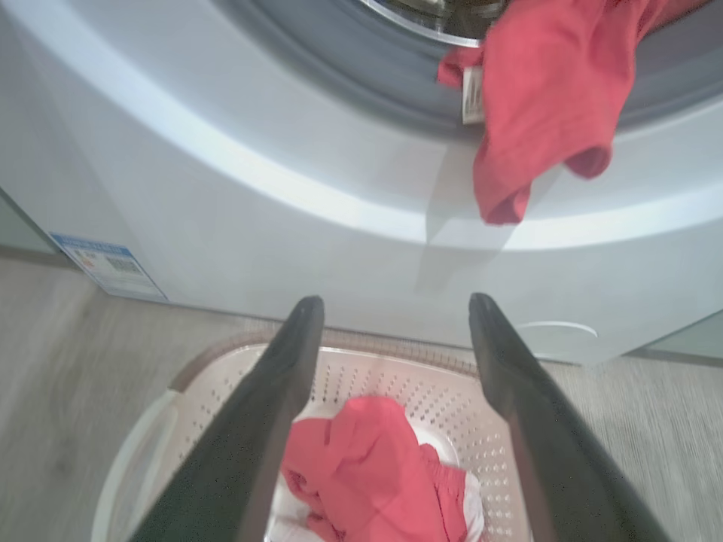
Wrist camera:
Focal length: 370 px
### Camera distance of point (451, 450)? Round it.
42 cm

### If you measured from the camera, would point (630, 435) or point (482, 192) be closer?
Point (482, 192)

### Tell me the distance from the viewpoint to point (307, 174). Round it.
27 cm

### Which sits in front relative to the camera, point (370, 244) or point (248, 303)?
Point (370, 244)

### How far is point (630, 197) from me, looking through this camera? Round it.
23 cm

### I want to know how far point (451, 450) is from point (630, 435). Round it.
28 cm

